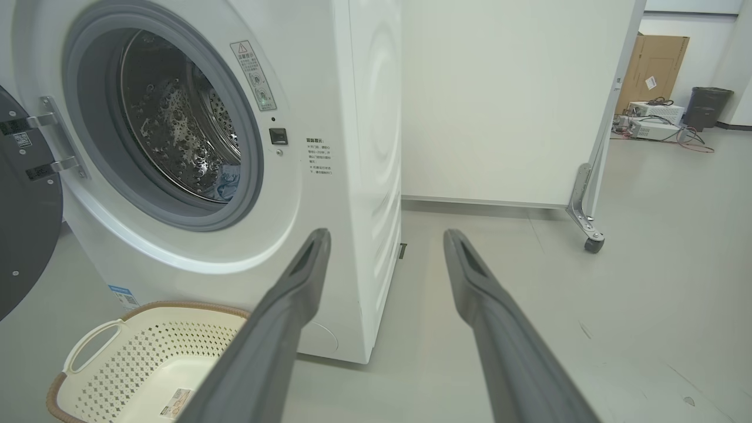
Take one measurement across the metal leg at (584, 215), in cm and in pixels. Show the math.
Physical size ≈ 23.1 cm
Edges: (577, 174), (590, 251)
Size in the image = √((590 - 577)² + (251 - 174)²) = 78 px
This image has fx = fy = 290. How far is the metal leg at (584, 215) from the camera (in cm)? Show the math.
Depth = focal length · physical size / size in the image = 290 · 23.1 / 78 = 85.9 cm
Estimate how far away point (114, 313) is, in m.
0.684
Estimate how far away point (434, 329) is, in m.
0.612
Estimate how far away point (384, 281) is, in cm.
62.5
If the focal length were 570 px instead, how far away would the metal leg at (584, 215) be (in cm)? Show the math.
Depth = focal length · physical size / size in the image = 570 · 23.1 / 78 = 168.8 cm
